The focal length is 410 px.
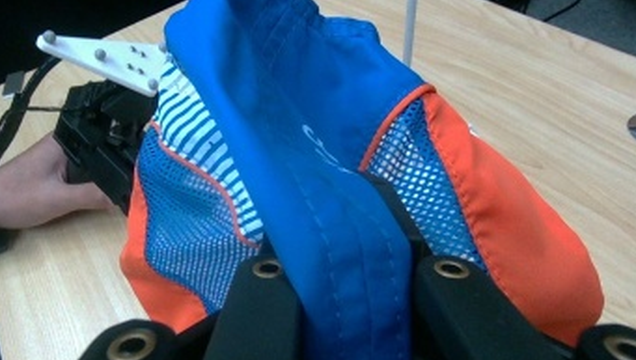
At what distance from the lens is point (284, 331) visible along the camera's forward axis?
60 millimetres

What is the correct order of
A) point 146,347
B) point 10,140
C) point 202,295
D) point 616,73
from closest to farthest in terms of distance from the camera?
point 146,347, point 202,295, point 10,140, point 616,73

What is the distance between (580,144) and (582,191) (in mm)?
51

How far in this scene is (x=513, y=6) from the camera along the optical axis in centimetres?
163.2

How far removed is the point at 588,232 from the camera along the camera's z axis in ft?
0.995

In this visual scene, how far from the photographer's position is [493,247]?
11.5cm

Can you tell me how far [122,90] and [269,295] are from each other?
9.85 inches

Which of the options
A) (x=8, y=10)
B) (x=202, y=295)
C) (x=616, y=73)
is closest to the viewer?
(x=202, y=295)

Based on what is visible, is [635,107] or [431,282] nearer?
[431,282]

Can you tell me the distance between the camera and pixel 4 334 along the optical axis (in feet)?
0.928

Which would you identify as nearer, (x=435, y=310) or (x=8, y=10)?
(x=435, y=310)

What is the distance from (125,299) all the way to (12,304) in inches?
3.71

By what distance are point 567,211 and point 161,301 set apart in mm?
308

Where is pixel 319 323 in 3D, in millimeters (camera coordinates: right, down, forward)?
(0, 25, 69)

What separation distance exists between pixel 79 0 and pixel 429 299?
4.411 ft

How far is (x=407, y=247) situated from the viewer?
0.259ft

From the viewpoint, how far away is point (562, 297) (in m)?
0.121

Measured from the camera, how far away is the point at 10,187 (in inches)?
12.00

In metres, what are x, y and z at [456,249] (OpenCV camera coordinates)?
(0.037, 0.019, 0.111)

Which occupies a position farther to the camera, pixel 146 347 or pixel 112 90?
pixel 112 90

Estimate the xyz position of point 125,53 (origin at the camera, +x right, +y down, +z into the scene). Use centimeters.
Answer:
(-12.9, -8.5, 26.6)

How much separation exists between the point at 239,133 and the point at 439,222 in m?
0.062

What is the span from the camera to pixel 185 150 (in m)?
0.101
